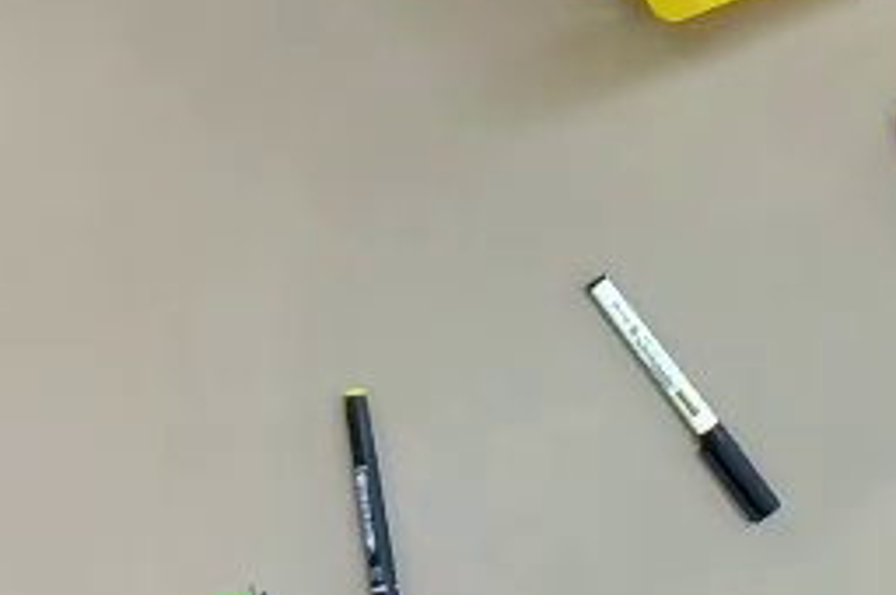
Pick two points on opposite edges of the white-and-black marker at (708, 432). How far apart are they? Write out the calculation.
Physical size ≈ 13.8 cm
Endpoints: (599, 277), (768, 517)
Size in pixels = √((768 - 599)² + (517 - 277)²) = 294 px
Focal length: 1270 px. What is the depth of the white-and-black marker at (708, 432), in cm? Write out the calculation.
Depth = focal length × physical size / size in pixels = 1270 × 13.8 / 294 = 59.6 cm
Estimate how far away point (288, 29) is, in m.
0.594
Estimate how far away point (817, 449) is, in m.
0.599
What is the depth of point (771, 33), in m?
0.674
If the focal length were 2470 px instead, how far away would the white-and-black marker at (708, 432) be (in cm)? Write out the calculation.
Depth = focal length × physical size / size in pixels = 2470 × 13.8 / 294 = 115.9 cm
